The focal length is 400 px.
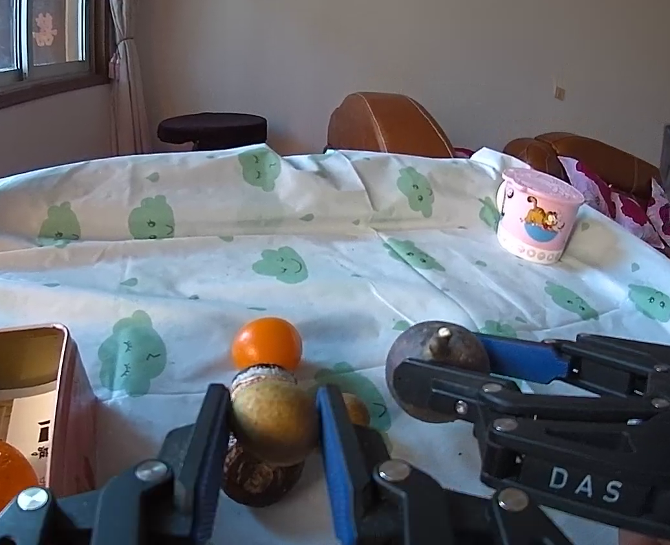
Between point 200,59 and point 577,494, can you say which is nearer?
point 577,494

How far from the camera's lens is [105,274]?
275mm

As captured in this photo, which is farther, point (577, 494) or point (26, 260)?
point (26, 260)

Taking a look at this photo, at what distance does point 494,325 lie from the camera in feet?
0.899

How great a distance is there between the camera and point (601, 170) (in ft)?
7.208

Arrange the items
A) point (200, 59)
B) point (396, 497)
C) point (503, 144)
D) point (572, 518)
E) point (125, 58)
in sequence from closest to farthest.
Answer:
point (396, 497) → point (572, 518) → point (125, 58) → point (200, 59) → point (503, 144)

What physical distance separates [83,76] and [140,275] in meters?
1.948

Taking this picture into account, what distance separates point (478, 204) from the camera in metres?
0.477

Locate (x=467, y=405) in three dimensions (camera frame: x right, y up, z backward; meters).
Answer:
(0.046, -0.044, -0.125)

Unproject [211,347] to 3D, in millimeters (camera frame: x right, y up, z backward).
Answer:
(-73, -45, -225)

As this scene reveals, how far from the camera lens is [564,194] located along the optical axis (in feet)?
1.254

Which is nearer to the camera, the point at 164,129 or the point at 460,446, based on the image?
the point at 460,446

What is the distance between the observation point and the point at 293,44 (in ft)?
6.917

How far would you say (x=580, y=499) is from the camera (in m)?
0.073

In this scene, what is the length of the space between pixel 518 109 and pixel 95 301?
9.220ft

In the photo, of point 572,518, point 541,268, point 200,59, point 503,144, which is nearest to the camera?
point 572,518

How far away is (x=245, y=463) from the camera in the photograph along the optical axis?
13.7 cm

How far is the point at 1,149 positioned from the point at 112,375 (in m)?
1.500

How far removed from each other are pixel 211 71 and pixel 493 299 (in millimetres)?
2375

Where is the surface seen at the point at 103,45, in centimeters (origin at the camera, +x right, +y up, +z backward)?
(-122.2, 131.0, -166.8)

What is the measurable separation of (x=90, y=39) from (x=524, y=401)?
2383 millimetres

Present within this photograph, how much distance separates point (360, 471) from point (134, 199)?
1.111 ft

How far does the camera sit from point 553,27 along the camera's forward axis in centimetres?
205.8
